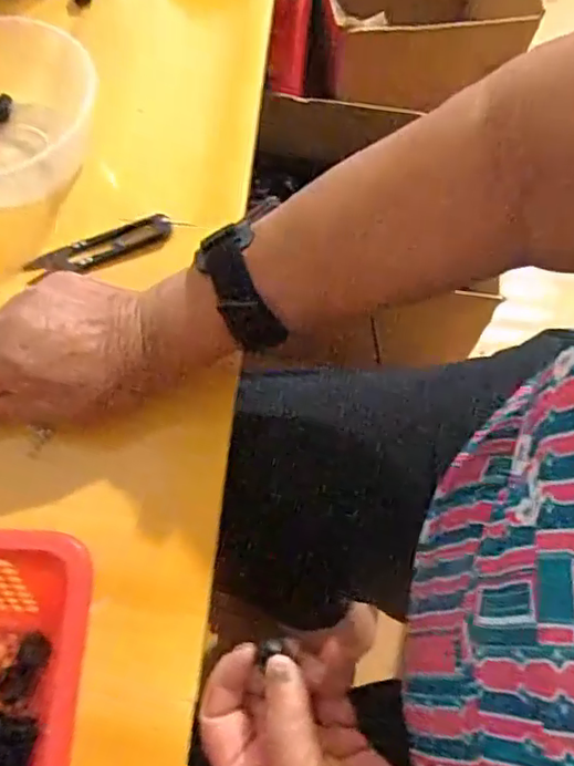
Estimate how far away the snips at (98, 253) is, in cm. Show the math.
Edges: (24, 271), (170, 219)
Physical size ~ 10.5 cm
Apparent size = sqrt((170 - 24)**2 + (271 - 219)**2) = 155 px
Focal length ~ 660 px
Distance from the camera = focal length * physical size / apparent size = 660 * 10.5 / 155 = 44.7 cm
